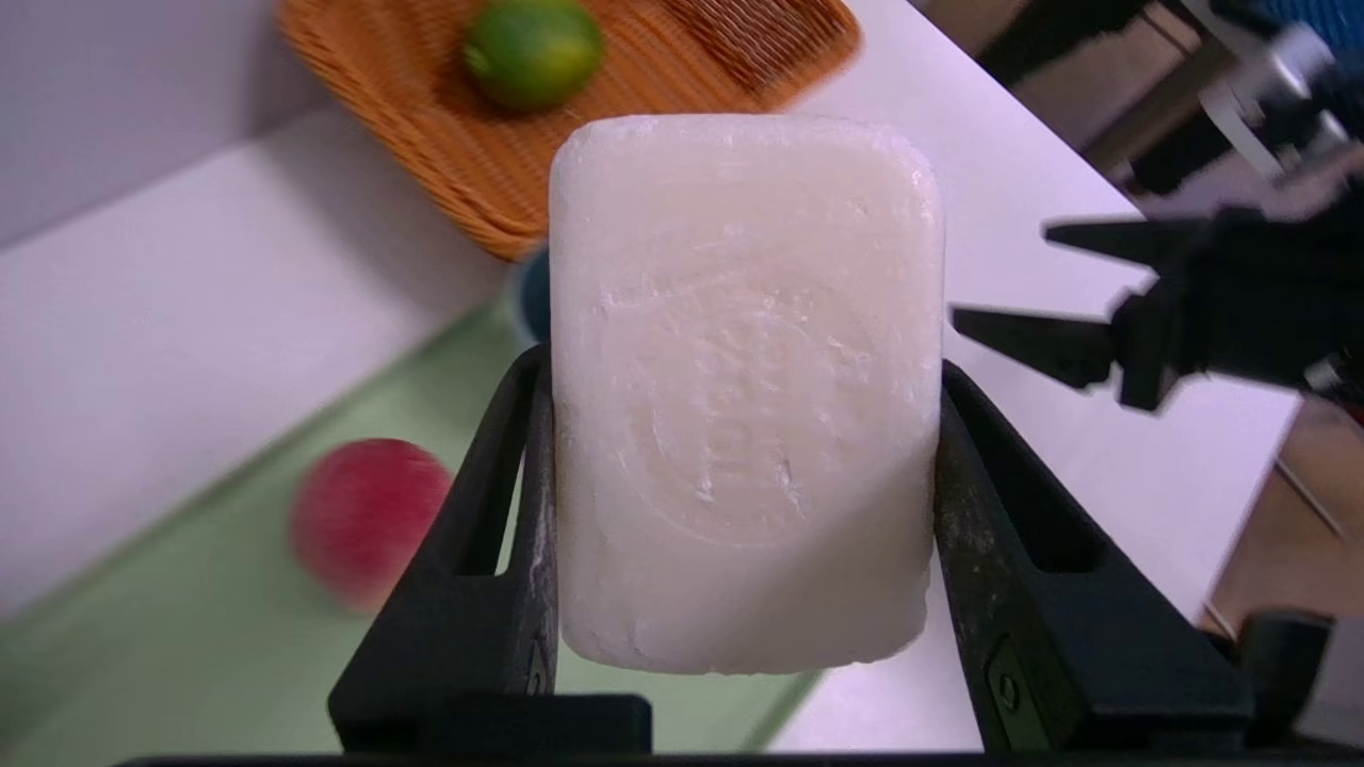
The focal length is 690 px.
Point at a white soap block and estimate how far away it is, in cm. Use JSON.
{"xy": [746, 227], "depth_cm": 10.5}
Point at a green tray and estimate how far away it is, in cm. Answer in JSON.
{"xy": [177, 658], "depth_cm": 29.3}
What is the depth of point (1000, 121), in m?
0.57
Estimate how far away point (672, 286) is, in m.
0.11
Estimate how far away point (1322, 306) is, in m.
0.27
